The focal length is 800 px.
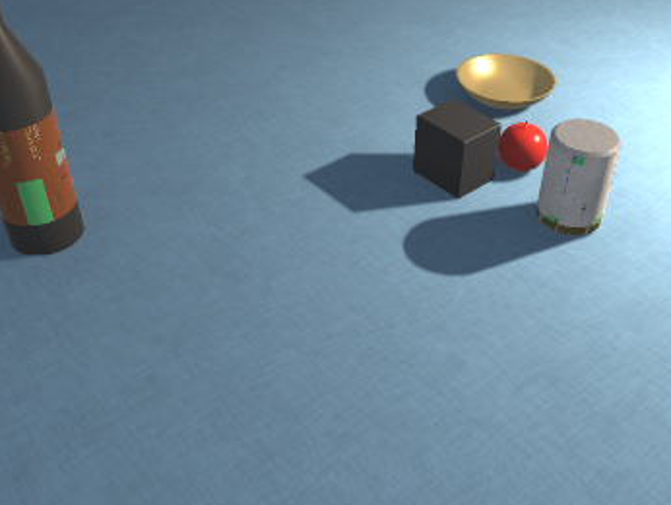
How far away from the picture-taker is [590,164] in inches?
31.64

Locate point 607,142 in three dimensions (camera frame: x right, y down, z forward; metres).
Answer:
(0.284, -0.114, 0.813)

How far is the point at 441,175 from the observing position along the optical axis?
36.54 inches

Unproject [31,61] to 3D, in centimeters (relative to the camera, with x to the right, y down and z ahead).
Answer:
(-27.8, -17.6, 75.3)

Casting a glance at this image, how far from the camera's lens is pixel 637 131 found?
1.036 meters

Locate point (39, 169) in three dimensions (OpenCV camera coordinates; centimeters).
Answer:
(-28.5, -8.0, 79.2)

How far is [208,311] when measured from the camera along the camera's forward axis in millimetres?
787

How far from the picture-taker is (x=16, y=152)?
30.33 inches

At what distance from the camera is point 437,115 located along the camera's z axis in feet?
3.002

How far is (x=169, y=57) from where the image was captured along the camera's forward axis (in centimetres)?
119.2

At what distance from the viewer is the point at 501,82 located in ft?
3.700

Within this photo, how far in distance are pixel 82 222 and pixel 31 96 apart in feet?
0.560

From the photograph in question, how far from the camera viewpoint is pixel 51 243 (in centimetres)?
84.6
